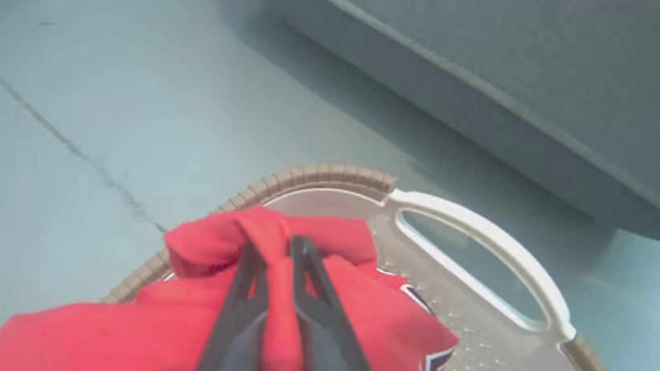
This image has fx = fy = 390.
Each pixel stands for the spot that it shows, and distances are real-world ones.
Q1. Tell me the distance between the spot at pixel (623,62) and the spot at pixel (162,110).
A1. 15 inches

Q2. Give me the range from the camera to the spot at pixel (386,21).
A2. 12 inches

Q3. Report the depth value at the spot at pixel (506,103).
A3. 12 inches

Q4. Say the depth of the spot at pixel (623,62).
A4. 10 inches

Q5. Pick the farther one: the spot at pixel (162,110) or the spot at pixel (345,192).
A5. the spot at pixel (162,110)

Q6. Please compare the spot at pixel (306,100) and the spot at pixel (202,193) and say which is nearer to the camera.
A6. the spot at pixel (202,193)

